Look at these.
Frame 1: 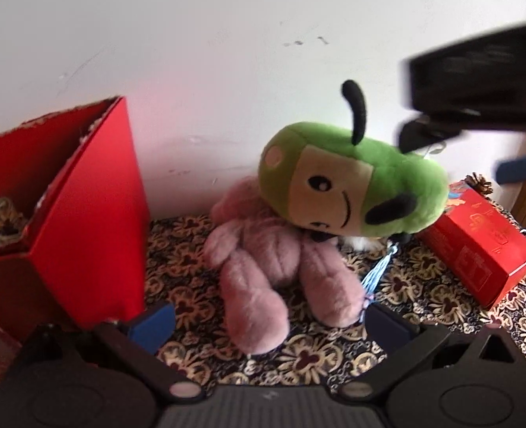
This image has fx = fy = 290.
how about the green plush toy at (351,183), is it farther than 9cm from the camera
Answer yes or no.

yes

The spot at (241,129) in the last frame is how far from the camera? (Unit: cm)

I'd say 26.2cm.

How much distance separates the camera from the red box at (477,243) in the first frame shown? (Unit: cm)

It's 20.4cm away.

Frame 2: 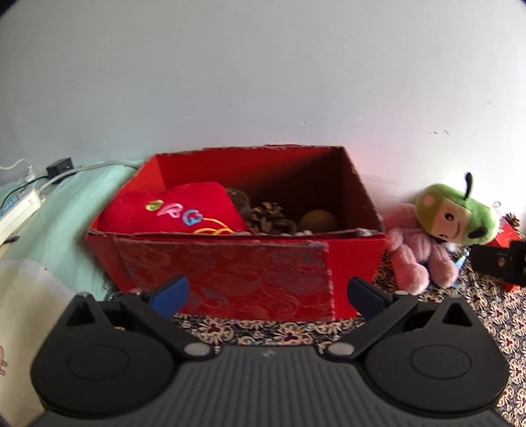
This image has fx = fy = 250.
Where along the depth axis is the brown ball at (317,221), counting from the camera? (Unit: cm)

Estimated at 32.3cm.

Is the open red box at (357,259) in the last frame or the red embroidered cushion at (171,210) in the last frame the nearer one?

Pretty sure it's the open red box.

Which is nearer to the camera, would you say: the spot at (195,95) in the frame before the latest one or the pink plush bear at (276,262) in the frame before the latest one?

The pink plush bear at (276,262) in the frame before the latest one, it seems.

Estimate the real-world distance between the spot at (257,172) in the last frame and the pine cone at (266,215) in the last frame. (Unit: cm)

8.8cm or so.

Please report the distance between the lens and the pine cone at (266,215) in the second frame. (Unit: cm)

Looks like 30.6cm.

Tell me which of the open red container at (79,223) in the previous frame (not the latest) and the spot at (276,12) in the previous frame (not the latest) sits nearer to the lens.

The open red container at (79,223) in the previous frame (not the latest) sits closer.

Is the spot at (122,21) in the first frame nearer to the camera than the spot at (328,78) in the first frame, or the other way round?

The spot at (122,21) in the first frame, it seems.

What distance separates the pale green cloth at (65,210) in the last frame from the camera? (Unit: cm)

The depth is 24.4cm.

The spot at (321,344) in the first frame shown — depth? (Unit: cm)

18.2cm, roughly.

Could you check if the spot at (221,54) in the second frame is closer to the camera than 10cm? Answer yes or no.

no

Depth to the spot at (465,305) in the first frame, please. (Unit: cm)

Depth: 20.3cm.

